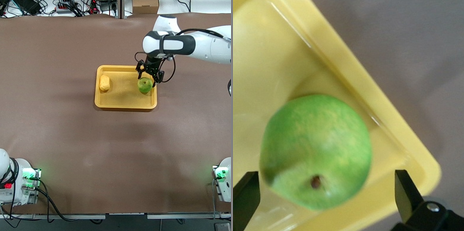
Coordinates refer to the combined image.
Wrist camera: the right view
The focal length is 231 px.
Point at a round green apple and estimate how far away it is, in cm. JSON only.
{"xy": [315, 151], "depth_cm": 14.0}
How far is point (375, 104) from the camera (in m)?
0.17
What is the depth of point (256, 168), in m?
0.23
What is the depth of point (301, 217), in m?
0.28
